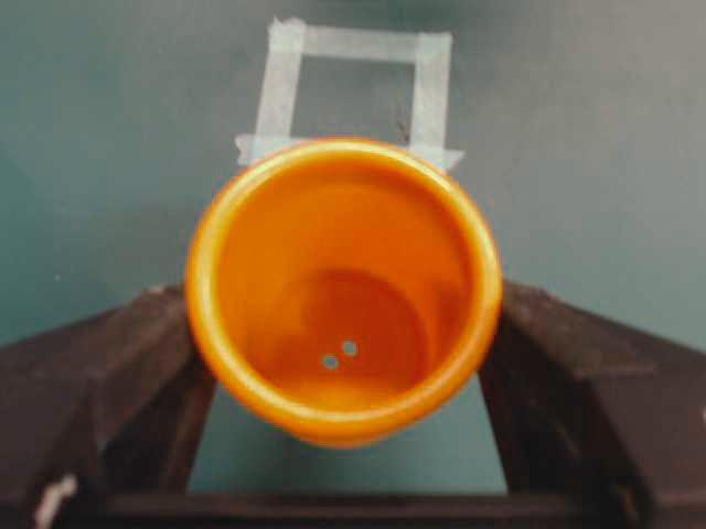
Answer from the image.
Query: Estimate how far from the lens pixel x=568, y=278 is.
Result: 204 millimetres
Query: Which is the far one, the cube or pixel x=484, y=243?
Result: I can't tell, because I don't see any cube.
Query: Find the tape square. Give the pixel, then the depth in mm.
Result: x=355, y=93, 225 millimetres
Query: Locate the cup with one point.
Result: x=343, y=289
